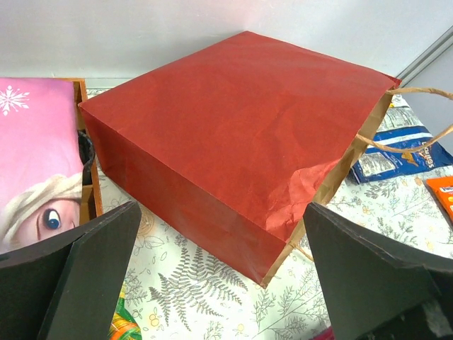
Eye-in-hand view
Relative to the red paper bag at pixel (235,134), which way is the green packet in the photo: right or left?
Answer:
left
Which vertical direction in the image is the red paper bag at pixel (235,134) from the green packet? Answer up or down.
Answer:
up
